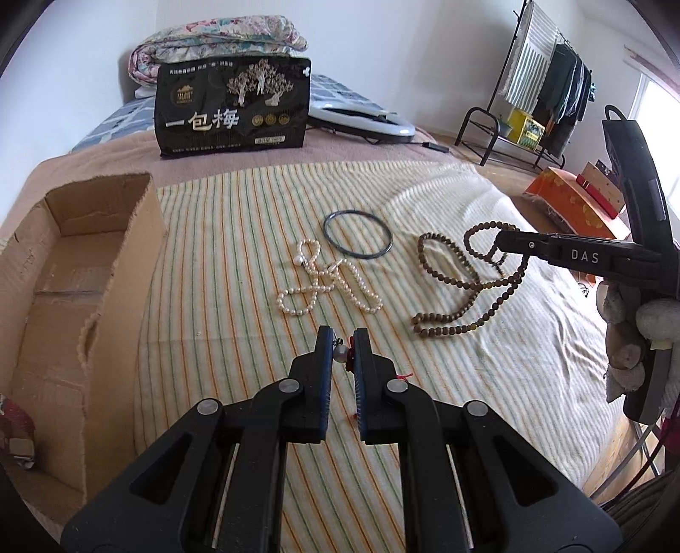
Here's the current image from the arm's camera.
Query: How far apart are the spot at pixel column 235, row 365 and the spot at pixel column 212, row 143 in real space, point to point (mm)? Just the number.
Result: 324
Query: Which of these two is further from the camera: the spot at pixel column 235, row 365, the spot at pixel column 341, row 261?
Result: spot at pixel column 341, row 261
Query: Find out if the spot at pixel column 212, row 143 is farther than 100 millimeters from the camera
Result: yep
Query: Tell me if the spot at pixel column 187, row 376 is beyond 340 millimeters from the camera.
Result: nope
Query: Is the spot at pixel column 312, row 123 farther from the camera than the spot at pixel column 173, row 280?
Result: yep
